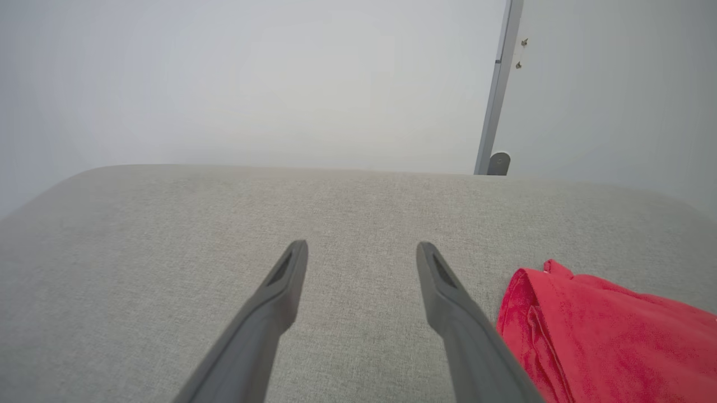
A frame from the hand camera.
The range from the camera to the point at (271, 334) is 0.076 m.
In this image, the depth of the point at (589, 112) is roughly 0.563 m.
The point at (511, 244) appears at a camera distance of 0.280 m.
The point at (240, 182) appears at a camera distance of 0.425 m.
